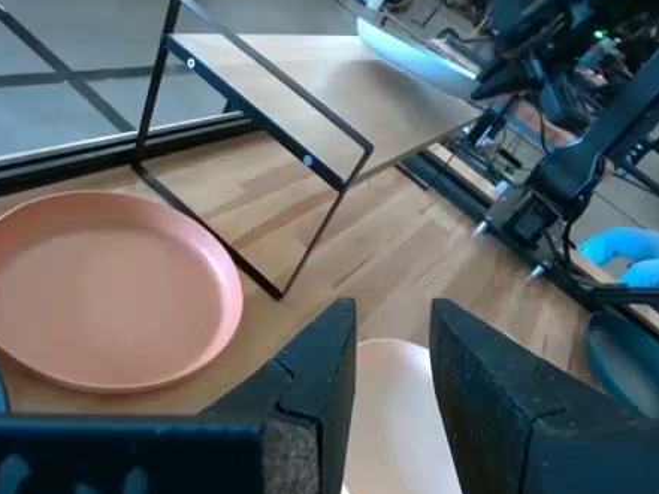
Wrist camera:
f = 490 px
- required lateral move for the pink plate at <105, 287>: Left
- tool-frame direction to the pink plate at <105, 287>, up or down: Down
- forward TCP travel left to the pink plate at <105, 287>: 236 millimetres
